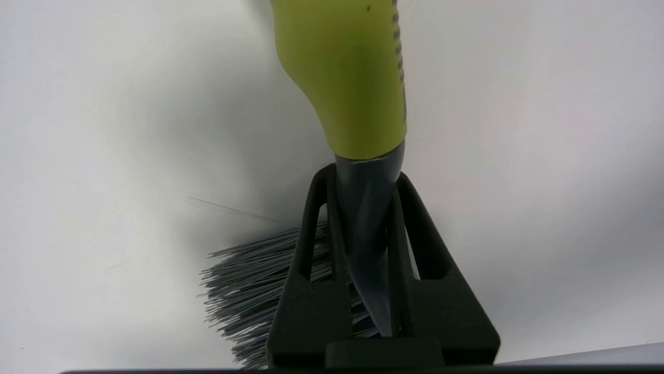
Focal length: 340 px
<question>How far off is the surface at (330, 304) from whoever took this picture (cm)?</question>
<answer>Roughly 7.6 cm from the viewpoint.</answer>
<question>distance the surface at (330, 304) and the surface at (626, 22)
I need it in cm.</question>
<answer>My estimate is 11.3 cm.</answer>
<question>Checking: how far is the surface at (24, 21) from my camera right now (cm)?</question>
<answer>It's about 9.1 cm away.</answer>
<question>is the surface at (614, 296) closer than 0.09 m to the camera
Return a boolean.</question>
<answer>False</answer>
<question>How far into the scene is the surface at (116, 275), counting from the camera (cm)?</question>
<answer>Somewhere near 16.2 cm.</answer>
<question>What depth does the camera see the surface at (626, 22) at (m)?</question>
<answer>Depth: 0.094 m.</answer>
